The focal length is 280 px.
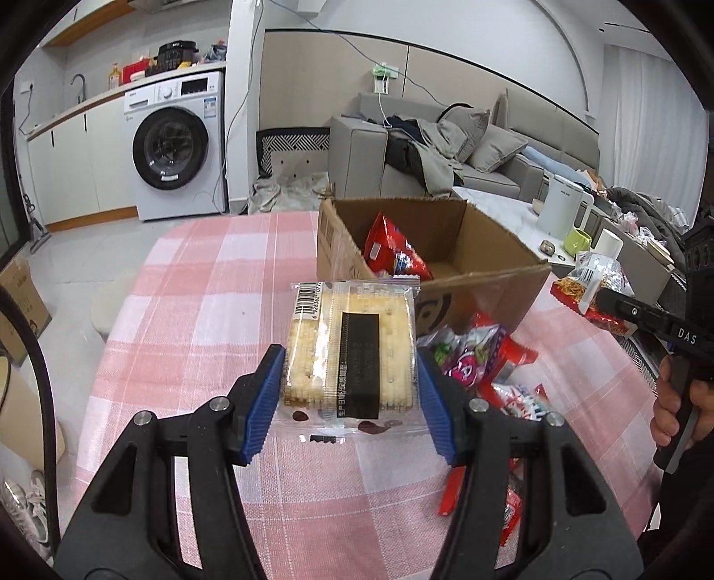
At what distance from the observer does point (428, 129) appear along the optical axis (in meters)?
1.961

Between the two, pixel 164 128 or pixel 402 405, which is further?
pixel 164 128

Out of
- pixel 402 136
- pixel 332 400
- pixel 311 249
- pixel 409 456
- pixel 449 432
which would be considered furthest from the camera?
pixel 402 136

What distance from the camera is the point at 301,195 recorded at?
2116mm

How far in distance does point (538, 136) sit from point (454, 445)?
3.632 meters

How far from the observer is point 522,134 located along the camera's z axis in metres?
2.325

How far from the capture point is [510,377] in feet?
0.890

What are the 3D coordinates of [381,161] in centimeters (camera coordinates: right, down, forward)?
(20.7, -80.7, 174.8)

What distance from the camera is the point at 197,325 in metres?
0.337

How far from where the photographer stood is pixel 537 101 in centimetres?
212.6

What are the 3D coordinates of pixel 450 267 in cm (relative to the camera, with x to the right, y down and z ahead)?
(18.4, -2.3, 48.5)

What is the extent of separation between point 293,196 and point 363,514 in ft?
7.054

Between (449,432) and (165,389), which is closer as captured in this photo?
(449,432)

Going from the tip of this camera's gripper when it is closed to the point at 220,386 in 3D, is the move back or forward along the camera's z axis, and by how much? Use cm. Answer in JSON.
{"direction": "forward", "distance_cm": 14.0}

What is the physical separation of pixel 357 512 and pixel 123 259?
6.918 feet

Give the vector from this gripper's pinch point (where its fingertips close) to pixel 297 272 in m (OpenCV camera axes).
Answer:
(-0.090, -0.047, 0.326)

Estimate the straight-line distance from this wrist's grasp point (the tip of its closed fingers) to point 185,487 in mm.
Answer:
223

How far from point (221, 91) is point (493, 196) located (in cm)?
194.8

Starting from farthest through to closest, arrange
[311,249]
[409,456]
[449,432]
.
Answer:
1. [311,249]
2. [409,456]
3. [449,432]

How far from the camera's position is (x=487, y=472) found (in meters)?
0.046

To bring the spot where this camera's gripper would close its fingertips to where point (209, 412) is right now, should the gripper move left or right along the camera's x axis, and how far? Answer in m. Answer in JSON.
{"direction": "left", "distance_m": 0.041}

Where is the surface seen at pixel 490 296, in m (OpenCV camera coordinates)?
(0.146, 0.017, 0.261)

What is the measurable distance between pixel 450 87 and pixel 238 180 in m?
2.167

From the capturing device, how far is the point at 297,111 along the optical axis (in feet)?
6.820

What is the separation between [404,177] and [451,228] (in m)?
1.484

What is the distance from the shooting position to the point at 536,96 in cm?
210.1

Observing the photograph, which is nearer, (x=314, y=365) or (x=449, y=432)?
(x=449, y=432)
